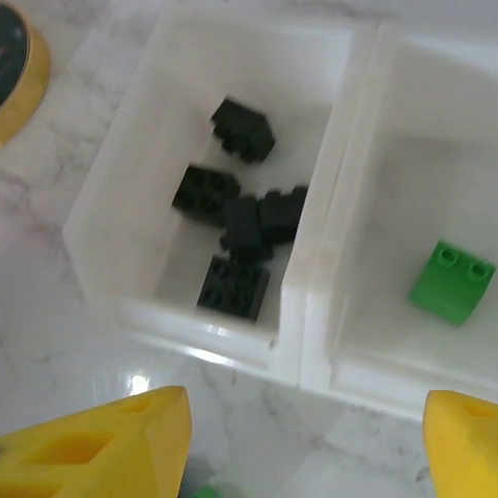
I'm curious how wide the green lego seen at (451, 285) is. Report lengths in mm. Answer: About 31 mm.
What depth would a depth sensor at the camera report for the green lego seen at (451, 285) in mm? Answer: About 205 mm.
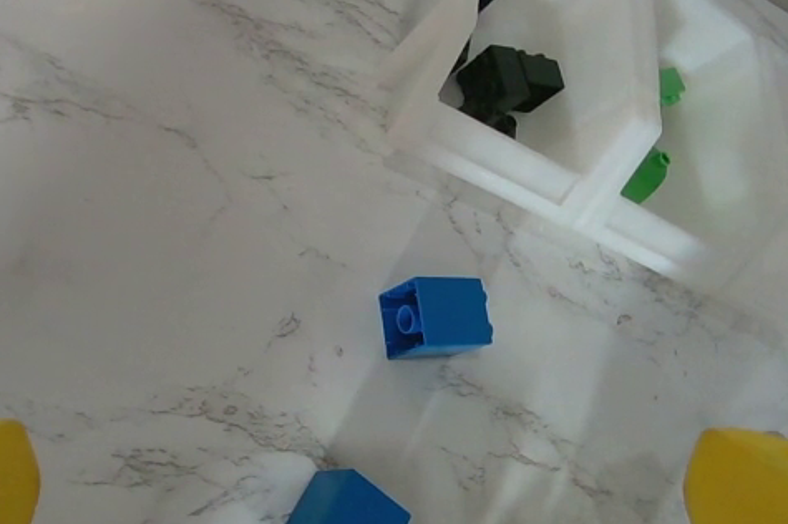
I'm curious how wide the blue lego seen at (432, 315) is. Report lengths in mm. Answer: About 34 mm.
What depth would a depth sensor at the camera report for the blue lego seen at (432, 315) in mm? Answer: About 286 mm.
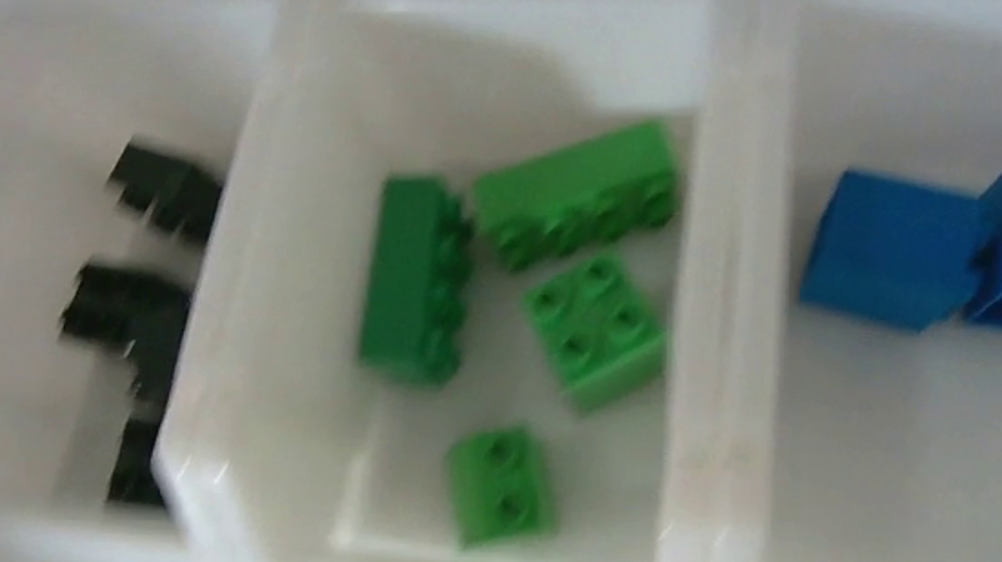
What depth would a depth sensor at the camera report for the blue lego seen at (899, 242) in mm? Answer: About 201 mm.
